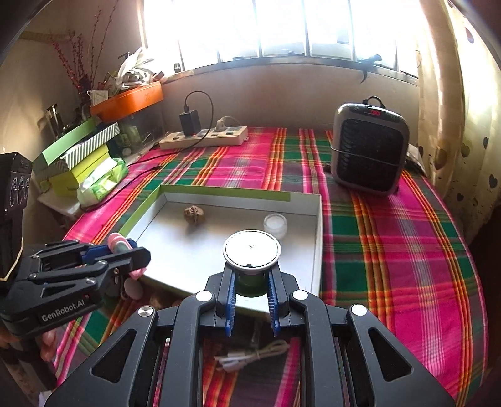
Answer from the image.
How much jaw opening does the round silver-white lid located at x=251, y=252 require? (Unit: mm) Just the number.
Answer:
33
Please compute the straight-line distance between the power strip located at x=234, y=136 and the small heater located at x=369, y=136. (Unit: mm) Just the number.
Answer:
310
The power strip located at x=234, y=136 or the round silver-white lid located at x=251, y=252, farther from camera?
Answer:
power strip
